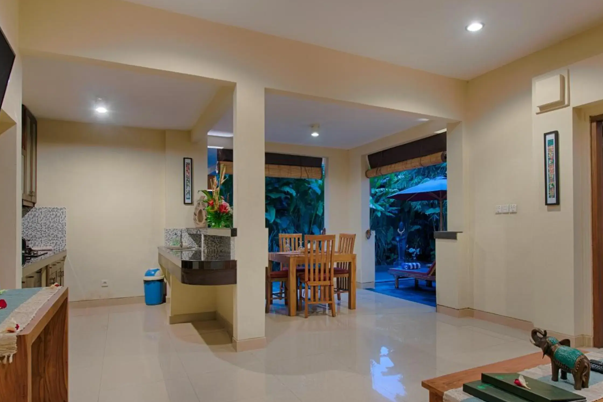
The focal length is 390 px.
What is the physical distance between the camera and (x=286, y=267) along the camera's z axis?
5.39 m

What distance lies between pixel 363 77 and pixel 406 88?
58cm

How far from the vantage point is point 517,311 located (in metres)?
4.14

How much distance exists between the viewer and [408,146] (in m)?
6.74

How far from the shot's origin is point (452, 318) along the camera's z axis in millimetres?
4666

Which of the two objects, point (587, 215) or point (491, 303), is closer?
point (587, 215)

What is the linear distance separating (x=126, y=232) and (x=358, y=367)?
433cm

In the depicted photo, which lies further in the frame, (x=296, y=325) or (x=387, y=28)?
(x=296, y=325)

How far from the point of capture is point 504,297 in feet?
14.1

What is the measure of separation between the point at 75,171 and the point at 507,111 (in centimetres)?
573

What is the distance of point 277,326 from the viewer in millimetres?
4425

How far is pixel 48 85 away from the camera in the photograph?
4.32m

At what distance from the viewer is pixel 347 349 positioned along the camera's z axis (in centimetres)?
351

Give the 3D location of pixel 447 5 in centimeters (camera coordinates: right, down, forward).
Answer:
(118, -157, 317)

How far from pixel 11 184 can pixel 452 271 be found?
177 inches

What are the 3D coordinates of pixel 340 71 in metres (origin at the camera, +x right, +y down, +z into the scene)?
(0.41, -1.31, 4.06)

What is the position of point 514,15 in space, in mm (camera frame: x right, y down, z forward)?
(1817, -1570, 3317)

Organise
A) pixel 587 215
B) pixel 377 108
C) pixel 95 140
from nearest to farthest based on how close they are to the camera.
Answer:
1. pixel 587 215
2. pixel 377 108
3. pixel 95 140

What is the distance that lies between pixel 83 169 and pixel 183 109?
1.89m

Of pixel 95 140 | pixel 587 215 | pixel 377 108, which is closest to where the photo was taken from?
pixel 587 215

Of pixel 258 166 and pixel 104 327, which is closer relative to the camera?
pixel 258 166

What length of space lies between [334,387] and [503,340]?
2055 millimetres

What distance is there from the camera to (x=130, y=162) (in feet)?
19.9
